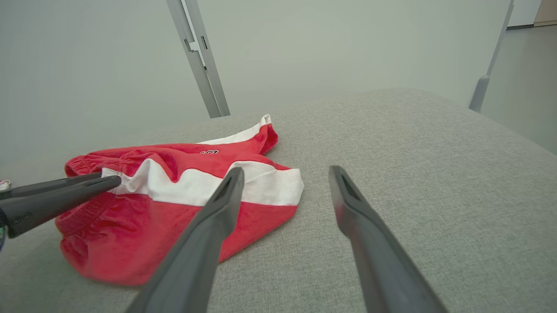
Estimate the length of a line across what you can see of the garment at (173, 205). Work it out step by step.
Real size ≈ 24.2 cm
Edges: (59, 230), (301, 178)
Size in the image = √((301 − 59)² + (230 − 178)²) = 248 px
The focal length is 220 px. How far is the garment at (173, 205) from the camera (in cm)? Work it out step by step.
Distance = focal length × real size ÷ size in the image = 220 × 24.2 ÷ 248 = 21.5 cm
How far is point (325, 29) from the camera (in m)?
0.64
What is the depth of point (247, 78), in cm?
70.0
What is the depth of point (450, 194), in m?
0.21
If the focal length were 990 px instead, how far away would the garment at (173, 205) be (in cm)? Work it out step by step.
Distance = focal length × real size ÷ size in the image = 990 × 24.2 ÷ 248 = 96.6 cm
